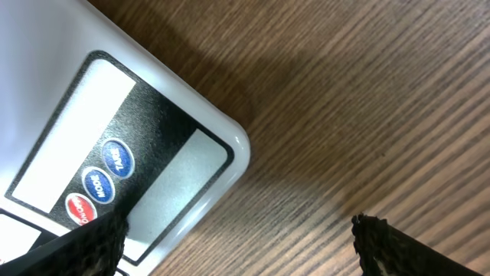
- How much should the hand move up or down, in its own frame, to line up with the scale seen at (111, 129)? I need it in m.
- Up 0.039m.
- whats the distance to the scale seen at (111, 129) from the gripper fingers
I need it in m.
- About 0.059m.
